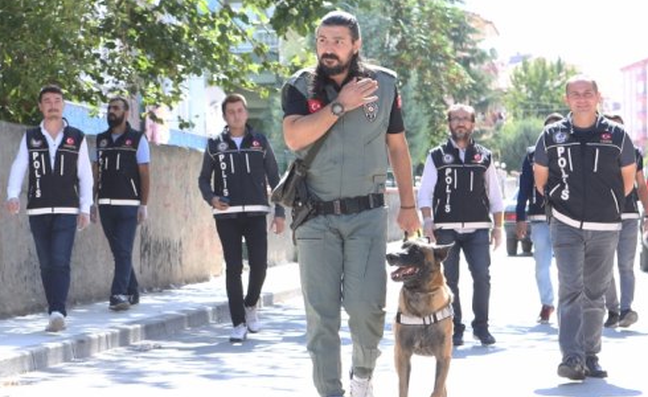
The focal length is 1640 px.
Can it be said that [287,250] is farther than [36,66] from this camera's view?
Yes

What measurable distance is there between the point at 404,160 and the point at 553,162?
2.69 meters

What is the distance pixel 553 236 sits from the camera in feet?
34.6

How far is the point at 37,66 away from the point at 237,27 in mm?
4695

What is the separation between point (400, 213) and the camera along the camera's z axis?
8.04m

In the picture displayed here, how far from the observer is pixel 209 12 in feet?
66.9

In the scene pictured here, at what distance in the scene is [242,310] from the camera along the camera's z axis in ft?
45.1

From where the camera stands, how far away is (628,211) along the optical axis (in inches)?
565

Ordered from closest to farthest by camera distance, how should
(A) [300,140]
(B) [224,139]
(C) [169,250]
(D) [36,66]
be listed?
(A) [300,140], (B) [224,139], (D) [36,66], (C) [169,250]

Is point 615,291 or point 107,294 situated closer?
point 615,291

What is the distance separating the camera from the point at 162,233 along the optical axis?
62.8 ft

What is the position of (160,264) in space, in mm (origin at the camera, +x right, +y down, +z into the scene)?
(-1902, 762, 19117)

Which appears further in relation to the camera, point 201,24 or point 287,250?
point 287,250

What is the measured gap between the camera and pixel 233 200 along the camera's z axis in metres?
13.5

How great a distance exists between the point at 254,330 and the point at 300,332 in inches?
22.1

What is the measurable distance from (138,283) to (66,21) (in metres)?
3.42

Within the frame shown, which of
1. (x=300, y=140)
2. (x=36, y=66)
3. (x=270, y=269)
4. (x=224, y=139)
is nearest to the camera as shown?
(x=300, y=140)

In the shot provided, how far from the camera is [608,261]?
10449 millimetres

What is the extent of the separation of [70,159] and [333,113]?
6.12 m

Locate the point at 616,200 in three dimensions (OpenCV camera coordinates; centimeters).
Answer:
(186, 1, 1038)

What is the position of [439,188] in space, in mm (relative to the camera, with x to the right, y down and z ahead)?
(911, -78, 12891)

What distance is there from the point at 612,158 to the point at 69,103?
12863mm

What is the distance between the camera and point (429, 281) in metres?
8.01
